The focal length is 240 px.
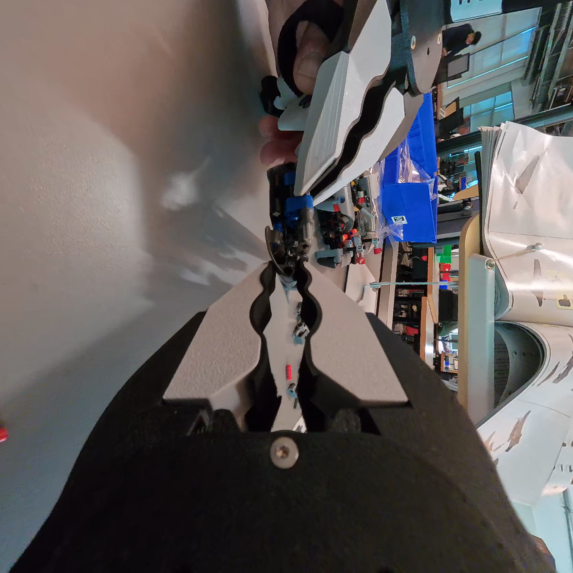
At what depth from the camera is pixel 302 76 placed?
13.2 centimetres

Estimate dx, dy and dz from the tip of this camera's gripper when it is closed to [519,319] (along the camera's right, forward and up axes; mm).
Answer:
(281, 138, -54)

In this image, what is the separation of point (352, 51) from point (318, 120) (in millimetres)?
33

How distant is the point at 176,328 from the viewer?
151 mm

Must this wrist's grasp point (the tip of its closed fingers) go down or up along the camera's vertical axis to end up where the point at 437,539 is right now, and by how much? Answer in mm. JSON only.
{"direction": "down", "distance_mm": 56}

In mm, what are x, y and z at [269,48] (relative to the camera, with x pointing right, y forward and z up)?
(-16, 228, 226)

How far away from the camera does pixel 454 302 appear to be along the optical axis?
120.58 inches

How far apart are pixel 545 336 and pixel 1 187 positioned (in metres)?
0.423

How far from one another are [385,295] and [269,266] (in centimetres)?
55.2

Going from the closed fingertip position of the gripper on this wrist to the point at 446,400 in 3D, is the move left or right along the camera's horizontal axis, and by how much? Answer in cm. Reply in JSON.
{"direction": "right", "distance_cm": 4.2}

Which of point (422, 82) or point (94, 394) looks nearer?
point (94, 394)

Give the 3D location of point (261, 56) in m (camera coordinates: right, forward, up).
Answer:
(-0.023, 0.218, 0.208)

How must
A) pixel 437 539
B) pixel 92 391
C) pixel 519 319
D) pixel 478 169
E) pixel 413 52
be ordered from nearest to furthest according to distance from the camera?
pixel 437 539, pixel 92 391, pixel 413 52, pixel 519 319, pixel 478 169

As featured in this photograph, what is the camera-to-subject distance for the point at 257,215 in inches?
8.39

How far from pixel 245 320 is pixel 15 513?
0.394ft

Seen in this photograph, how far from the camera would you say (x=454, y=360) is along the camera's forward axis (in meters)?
3.749

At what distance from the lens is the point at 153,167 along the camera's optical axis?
14.0 centimetres

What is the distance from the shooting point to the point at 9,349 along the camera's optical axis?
9.4cm

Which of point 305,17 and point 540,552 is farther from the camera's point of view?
point 305,17

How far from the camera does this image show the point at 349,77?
11.3cm

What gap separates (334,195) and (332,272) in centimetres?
11.4

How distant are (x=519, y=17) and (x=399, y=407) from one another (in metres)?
8.317

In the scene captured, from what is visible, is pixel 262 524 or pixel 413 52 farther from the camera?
pixel 413 52

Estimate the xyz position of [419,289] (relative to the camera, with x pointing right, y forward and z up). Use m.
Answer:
(1.669, 3.017, -0.032)

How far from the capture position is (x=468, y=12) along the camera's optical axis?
14.7 centimetres

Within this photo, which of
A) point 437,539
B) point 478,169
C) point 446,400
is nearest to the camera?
point 437,539

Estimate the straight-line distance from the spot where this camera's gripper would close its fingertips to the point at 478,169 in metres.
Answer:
0.369
